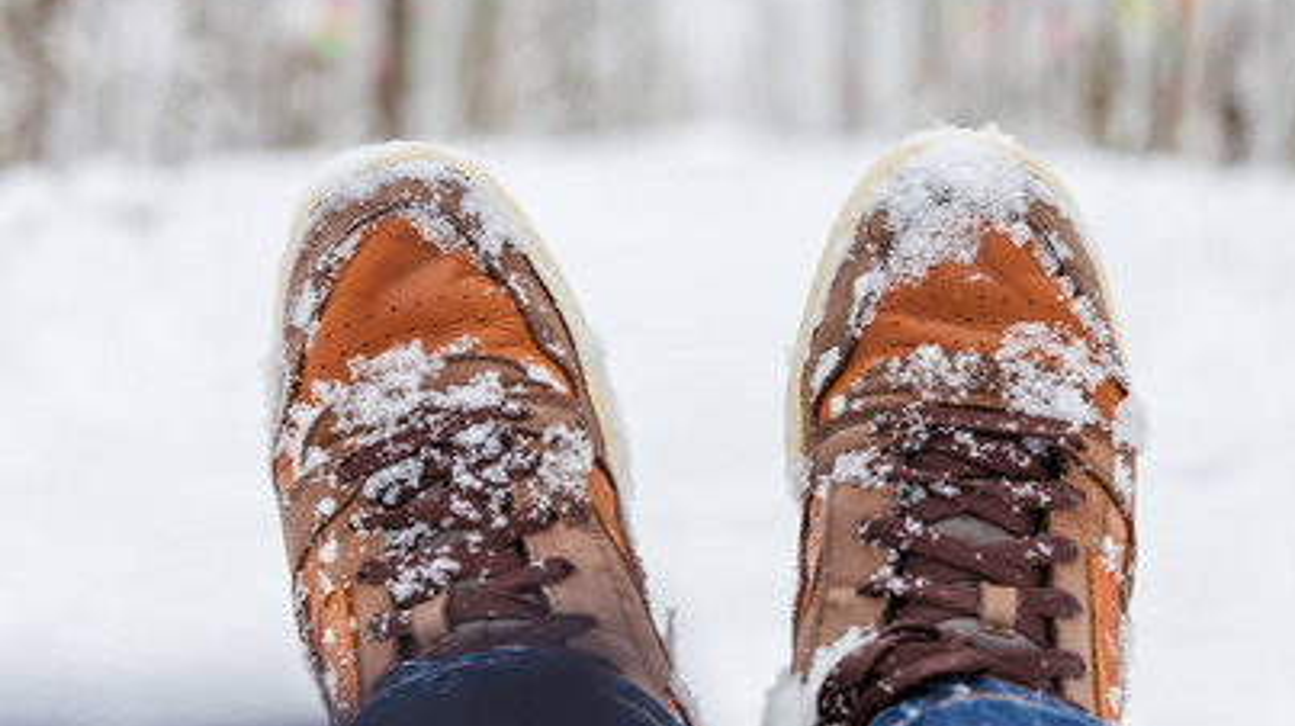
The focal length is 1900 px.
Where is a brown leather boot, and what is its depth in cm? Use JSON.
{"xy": [448, 435], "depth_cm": 60.4}
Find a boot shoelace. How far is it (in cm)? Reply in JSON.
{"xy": [959, 563], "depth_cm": 55.4}
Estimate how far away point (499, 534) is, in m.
0.571
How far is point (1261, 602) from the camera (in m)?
0.627
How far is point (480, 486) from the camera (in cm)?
58.4
